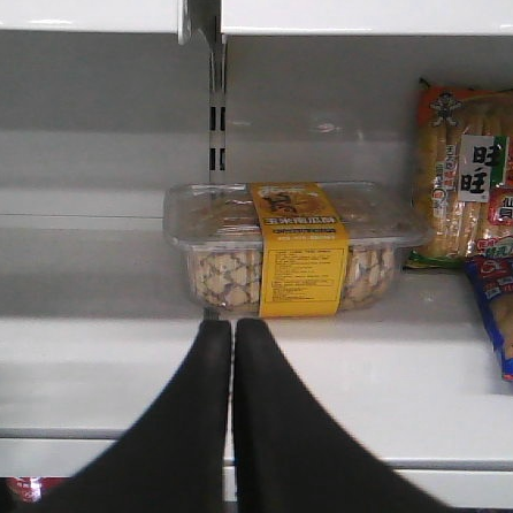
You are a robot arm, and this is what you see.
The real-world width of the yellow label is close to 7 cm.
